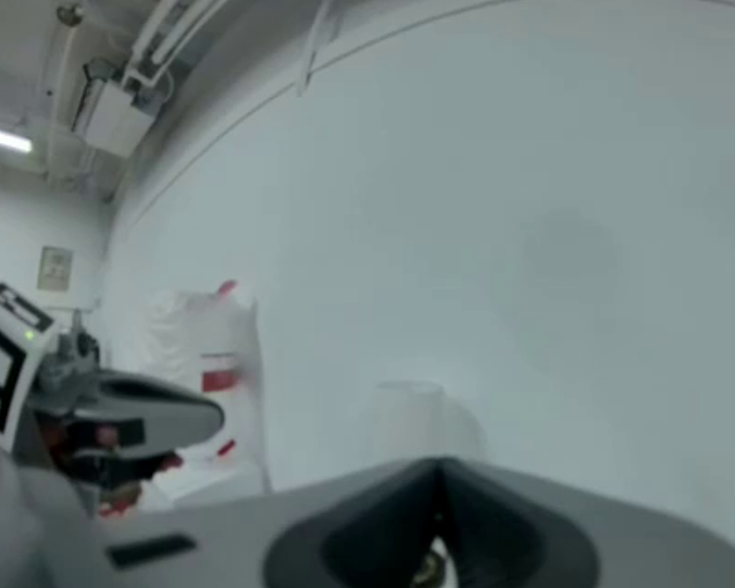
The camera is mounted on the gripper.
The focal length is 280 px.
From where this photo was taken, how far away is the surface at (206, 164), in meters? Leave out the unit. 1.391
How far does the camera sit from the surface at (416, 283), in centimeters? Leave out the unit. 55.4
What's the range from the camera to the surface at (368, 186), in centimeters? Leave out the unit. 67.3
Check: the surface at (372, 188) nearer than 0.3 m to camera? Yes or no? No.
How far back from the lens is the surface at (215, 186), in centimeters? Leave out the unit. 123.2
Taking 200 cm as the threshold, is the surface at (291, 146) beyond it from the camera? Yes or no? No.
